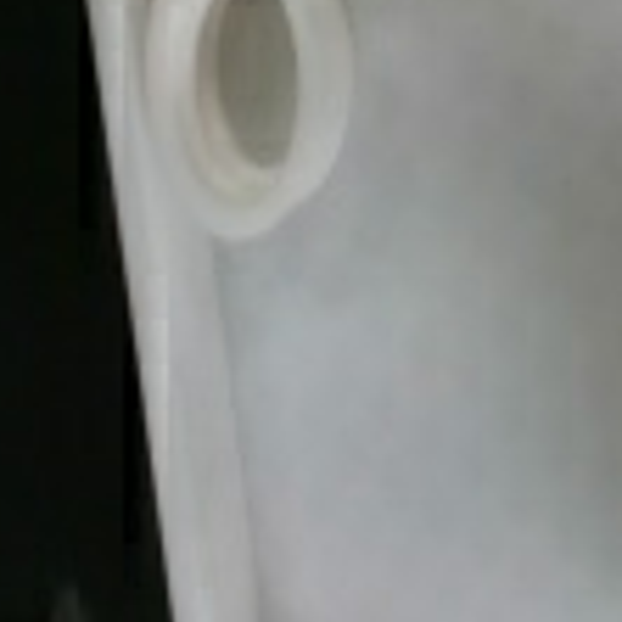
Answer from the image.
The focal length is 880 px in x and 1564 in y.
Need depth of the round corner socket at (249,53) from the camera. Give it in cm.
Estimated at 18.3 cm.
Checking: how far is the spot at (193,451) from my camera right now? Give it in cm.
Approximately 17.6 cm.
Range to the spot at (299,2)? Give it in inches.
About 6.0 in from the camera.
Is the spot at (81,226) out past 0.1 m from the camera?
yes
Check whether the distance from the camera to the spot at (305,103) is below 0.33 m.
yes
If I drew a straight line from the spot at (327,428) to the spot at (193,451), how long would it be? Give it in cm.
The distance is about 2.9 cm.
